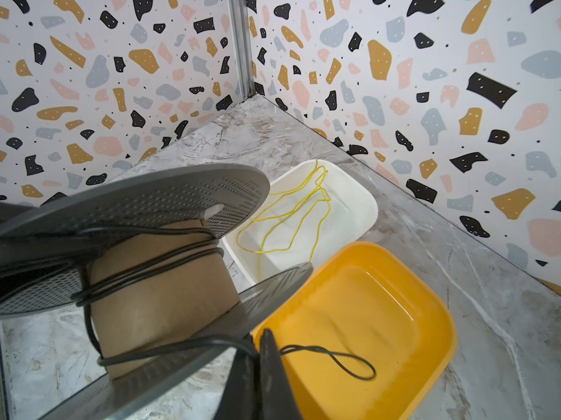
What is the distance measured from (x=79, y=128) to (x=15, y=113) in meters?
0.098

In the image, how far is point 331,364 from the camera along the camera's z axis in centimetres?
33.6

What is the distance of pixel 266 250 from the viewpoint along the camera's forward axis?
397mm

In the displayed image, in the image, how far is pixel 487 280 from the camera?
40.7cm

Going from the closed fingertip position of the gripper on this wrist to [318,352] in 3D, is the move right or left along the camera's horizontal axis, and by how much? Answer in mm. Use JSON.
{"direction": "right", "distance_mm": 63}

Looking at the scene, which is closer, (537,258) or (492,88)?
(492,88)

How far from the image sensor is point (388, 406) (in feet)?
0.956

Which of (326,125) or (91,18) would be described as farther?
(326,125)

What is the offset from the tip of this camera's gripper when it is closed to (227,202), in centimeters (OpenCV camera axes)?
(-2.2, -5.4, 4.8)

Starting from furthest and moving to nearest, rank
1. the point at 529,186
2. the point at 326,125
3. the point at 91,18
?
1. the point at 326,125
2. the point at 91,18
3. the point at 529,186

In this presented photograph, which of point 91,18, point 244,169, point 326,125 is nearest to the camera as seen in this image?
point 244,169

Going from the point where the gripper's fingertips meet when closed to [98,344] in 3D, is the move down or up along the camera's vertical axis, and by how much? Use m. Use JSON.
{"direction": "down", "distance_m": 0.020}

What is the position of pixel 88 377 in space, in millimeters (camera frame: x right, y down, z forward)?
(-281, 229, 320)

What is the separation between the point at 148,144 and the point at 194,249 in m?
0.588

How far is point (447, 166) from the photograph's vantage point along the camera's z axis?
0.434 meters

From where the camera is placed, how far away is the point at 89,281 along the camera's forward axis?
0.120 metres

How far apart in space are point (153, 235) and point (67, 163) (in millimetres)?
569

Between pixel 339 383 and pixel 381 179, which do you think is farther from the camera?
pixel 381 179

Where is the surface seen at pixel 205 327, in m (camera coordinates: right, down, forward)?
(-0.040, 0.059, 0.123)

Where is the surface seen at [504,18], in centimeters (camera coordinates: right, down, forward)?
(25.2, -20.5, 29.5)

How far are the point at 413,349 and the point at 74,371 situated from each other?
0.490 meters

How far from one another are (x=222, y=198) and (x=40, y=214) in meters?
0.078

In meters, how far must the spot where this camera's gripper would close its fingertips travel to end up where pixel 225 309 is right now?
0.051

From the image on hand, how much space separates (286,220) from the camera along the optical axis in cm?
45.5

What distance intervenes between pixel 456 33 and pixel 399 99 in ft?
0.352

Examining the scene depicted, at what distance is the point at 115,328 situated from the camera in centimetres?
11.2

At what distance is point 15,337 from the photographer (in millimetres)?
344
